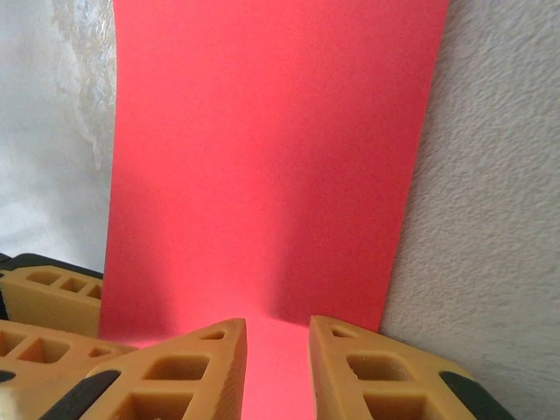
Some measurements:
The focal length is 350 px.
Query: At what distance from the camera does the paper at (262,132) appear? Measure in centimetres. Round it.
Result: roughly 8 centimetres
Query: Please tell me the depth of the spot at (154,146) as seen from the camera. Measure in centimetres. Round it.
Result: roughly 11 centimetres
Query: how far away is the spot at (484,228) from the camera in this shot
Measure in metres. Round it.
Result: roughly 0.06 metres
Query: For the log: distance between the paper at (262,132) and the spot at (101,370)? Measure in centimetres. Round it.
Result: roughly 6 centimetres
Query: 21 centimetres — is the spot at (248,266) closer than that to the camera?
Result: yes
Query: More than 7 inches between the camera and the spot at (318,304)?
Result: no
